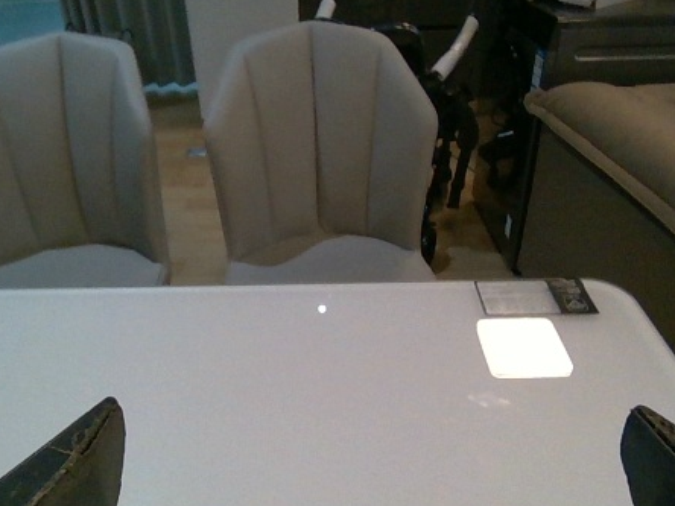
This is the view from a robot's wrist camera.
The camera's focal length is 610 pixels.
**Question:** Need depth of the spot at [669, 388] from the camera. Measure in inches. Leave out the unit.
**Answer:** 24.8

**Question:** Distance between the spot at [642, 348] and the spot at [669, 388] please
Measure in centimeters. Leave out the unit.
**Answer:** 6.6

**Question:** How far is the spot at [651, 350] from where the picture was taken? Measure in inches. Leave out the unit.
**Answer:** 27.0

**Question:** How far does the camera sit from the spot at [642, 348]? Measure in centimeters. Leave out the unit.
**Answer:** 68.8

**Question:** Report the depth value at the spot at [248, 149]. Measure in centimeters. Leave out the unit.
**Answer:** 111.8

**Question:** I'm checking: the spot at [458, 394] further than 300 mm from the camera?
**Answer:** yes

